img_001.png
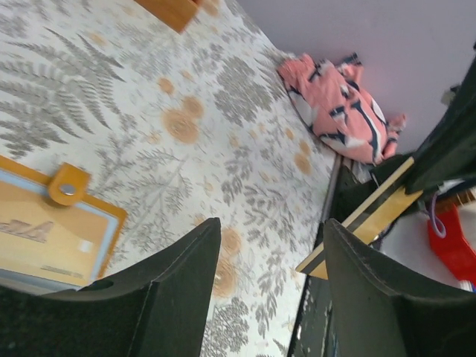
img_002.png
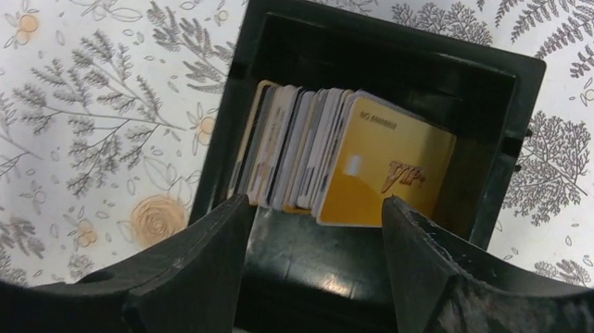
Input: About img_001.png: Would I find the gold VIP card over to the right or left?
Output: Left
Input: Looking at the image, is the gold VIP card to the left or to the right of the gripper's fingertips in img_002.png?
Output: Right
